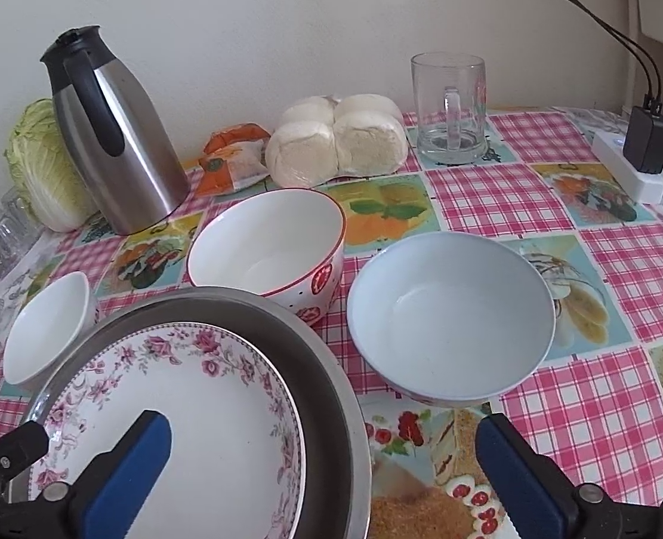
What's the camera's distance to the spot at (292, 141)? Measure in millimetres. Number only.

348

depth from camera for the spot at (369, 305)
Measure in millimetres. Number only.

206

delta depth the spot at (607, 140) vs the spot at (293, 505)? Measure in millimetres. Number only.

208

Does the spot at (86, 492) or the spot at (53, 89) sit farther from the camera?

spot at (53, 89)

